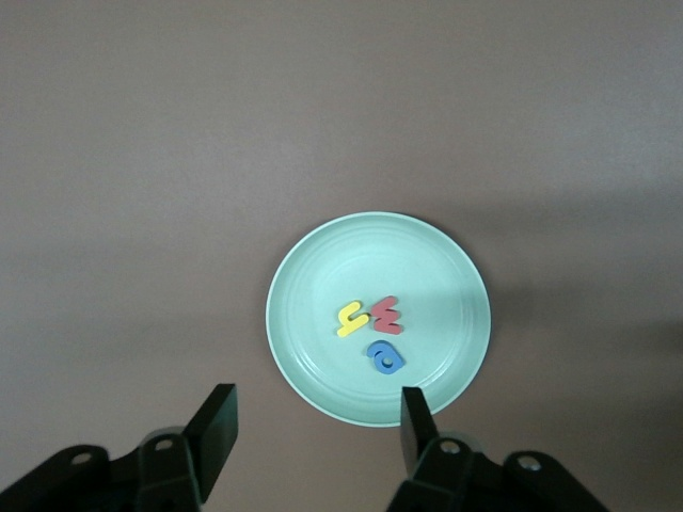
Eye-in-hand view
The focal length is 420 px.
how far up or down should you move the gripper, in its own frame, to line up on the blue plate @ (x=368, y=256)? Up: 1.8 inches.
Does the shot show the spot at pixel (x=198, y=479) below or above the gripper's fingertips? Below.
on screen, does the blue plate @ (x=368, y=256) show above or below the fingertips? Above.
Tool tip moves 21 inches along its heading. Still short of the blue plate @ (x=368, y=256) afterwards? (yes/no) No.
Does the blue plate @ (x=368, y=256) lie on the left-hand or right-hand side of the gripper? right
